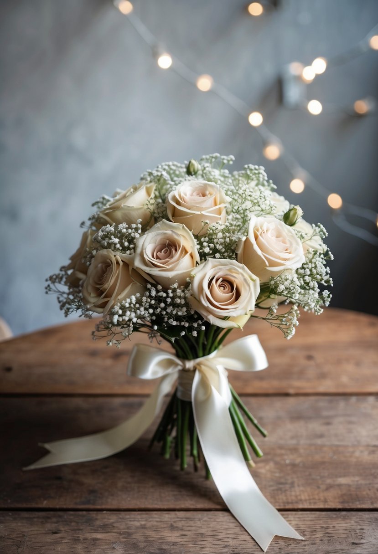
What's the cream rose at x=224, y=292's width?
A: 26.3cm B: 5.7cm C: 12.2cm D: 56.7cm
B
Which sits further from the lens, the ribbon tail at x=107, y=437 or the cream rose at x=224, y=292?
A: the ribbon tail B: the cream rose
A
